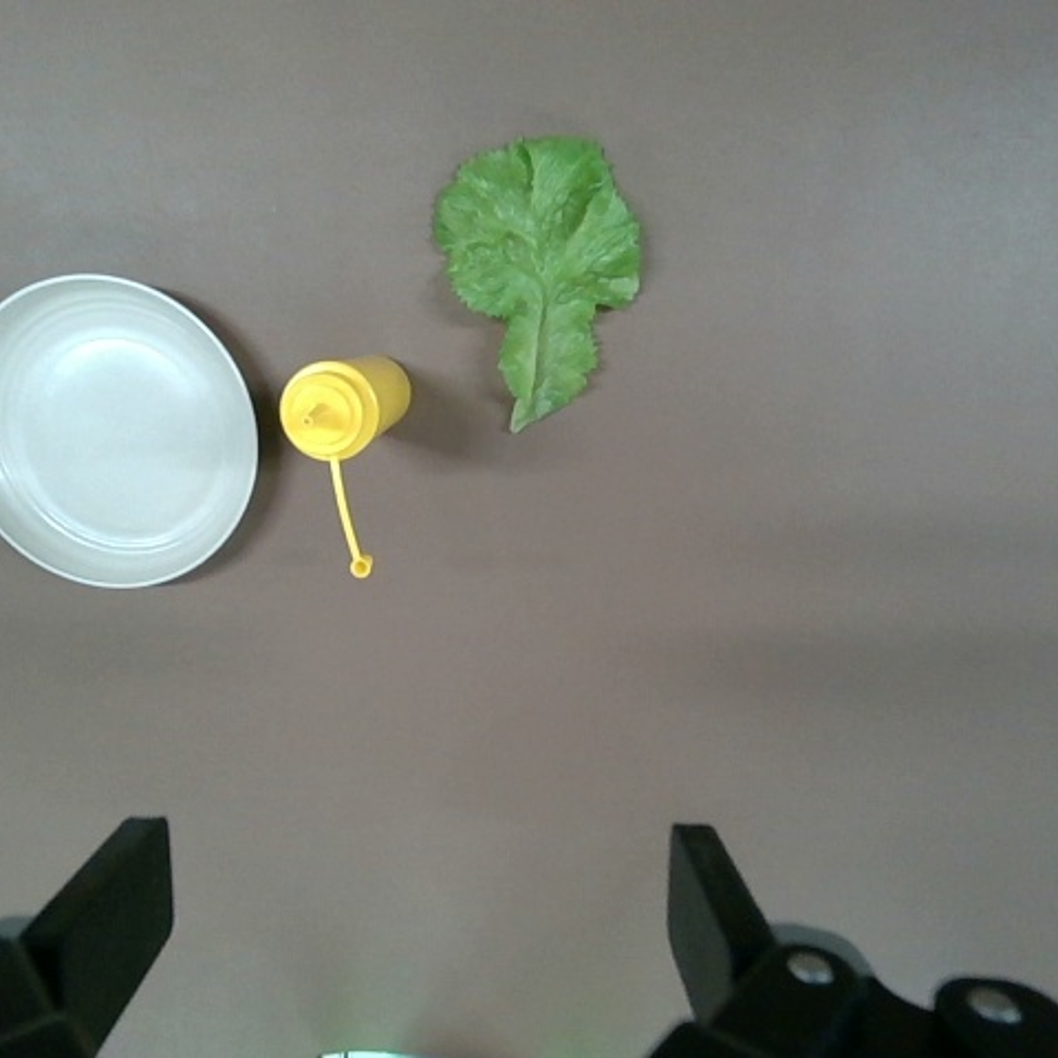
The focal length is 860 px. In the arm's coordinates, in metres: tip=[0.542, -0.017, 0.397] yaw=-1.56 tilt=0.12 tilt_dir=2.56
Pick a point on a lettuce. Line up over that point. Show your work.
Lettuce: pixel (538, 254)
Going straight down, the gripper lands at: (502, 497)
Error right in the image ≈ 0.024 m
Error up in the image ≈ 0.148 m
Image right, in the arm's axes = (cos(yaw), sin(yaw)) = (cos(-1.56), sin(-1.56)) = (0.011, -1.000)
Image up, in the arm's axes = (-sin(yaw), cos(yaw)) = (1.000, 0.011)
Move = error right × image right + error up × image up = 0.024 × (0.011, -1.000) + 0.148 × (1.000, 0.011) = (0.148, -0.022) m
Goal = tip + move = (0.542, -0.017) + (0.148, -0.022) = (0.690, -0.039) m
Length of the move = √(0.148² + (-0.022)²) = 0.150 m
Lined up to begin with (within 0.02 m)? 0.150 ≥ 0.02, so no
